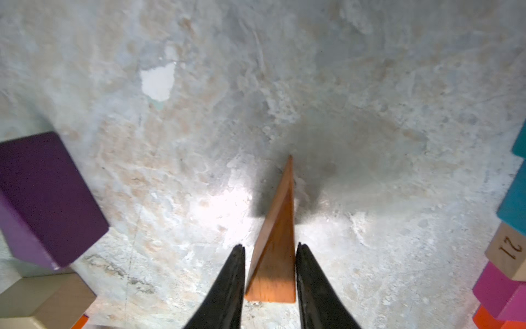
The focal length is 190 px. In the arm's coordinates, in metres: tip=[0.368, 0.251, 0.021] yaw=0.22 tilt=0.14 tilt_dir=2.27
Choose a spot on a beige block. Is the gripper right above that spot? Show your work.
Beige block: at (59, 292)
Going straight down, the gripper lands at: (268, 268)
Gap right in the image ~ -0.145 m
Gap up in the image ~ -0.041 m
Image right, in the arm's axes = (cos(yaw), sin(yaw)) = (cos(0.22), sin(0.22)) = (0.976, 0.218)
Image up, in the arm's axes = (-sin(yaw), cos(yaw)) = (-0.218, 0.976)
Move = gap right * image right + gap up * image up = -0.145 * (0.976, 0.218) + (-0.041) * (-0.218, 0.976) = (-0.133, -0.072) m
Goal = tip + move = (0.368, 0.251) + (-0.133, -0.072) = (0.235, 0.179) m
Distance to move = sqrt((-0.133)**2 + (-0.072)**2) = 0.151 m
Lined up (within 0.02 m)? 0.151 >= 0.02, so no
